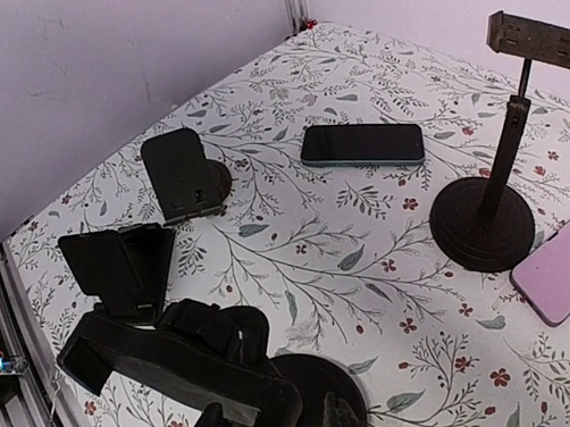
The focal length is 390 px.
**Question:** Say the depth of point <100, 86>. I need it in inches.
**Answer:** 21.5 inches or so.

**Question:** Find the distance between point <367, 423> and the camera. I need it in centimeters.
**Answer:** 26.4 centimeters, roughly.

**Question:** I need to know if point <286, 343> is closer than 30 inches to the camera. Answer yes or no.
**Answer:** Yes.

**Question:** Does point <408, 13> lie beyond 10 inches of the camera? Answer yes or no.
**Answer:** Yes.

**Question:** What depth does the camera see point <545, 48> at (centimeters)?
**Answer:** The depth is 20.0 centimeters.

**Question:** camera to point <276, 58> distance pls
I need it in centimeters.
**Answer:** Depth: 64.4 centimeters.

